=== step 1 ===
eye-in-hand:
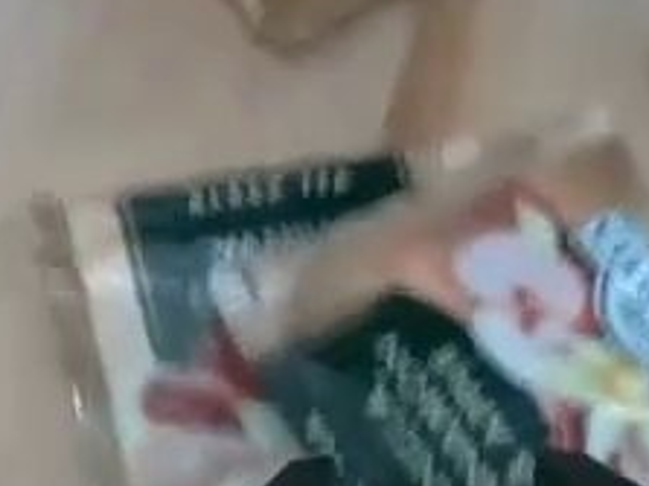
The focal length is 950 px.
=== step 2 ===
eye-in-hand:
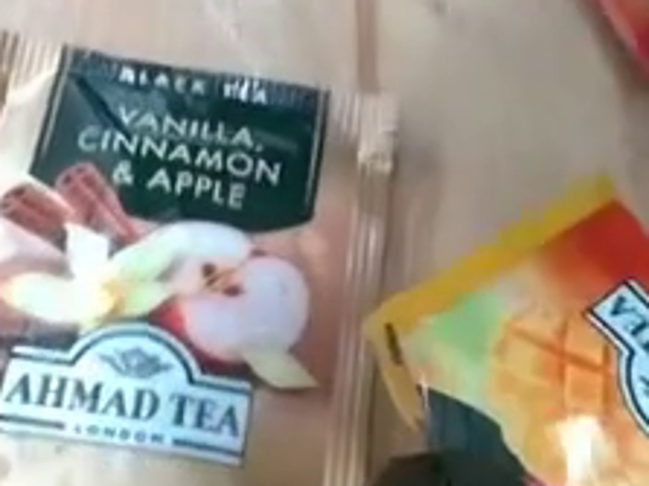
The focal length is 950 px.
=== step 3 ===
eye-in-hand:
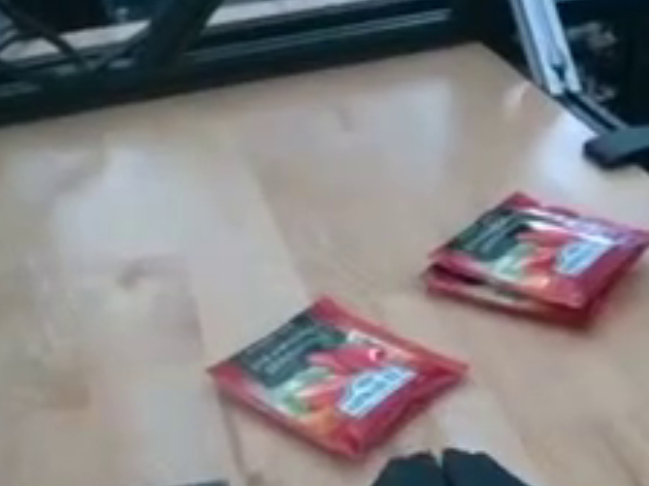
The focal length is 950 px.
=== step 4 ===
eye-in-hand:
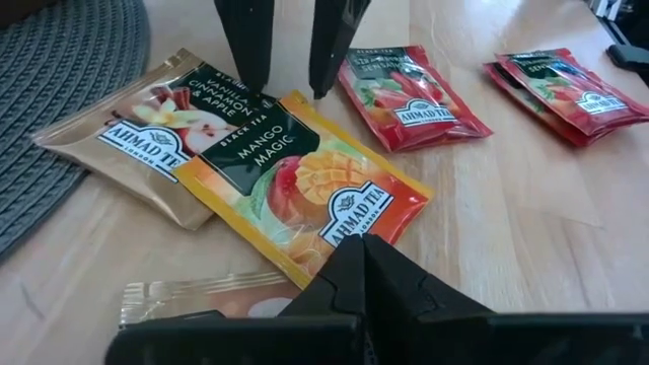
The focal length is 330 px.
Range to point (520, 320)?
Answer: 3.5 centimeters
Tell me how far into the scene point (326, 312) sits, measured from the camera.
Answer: 5.9 centimeters
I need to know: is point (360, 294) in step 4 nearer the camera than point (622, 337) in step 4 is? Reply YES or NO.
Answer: NO
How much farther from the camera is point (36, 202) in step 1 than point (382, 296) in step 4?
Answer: 5.1 centimeters
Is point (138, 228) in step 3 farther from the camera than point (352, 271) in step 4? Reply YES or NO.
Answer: YES
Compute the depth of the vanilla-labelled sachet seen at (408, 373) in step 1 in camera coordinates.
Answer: 12.0 centimeters
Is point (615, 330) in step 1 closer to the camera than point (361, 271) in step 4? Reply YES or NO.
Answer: NO
